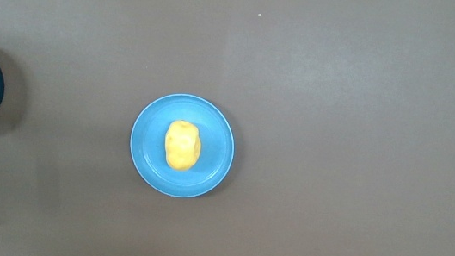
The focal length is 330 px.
Is the potato small enough across to fit a 3 cm opening?
No.
From where this photo was taken, how far away is the potato?
Around 60.6 cm.
